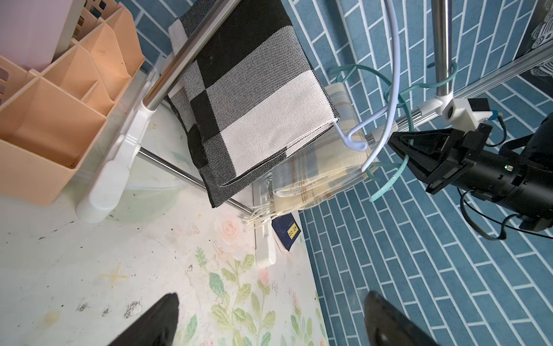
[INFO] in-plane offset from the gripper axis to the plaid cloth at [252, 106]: 1 in to the left, 2 in up
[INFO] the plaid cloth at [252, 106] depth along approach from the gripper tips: 10 in
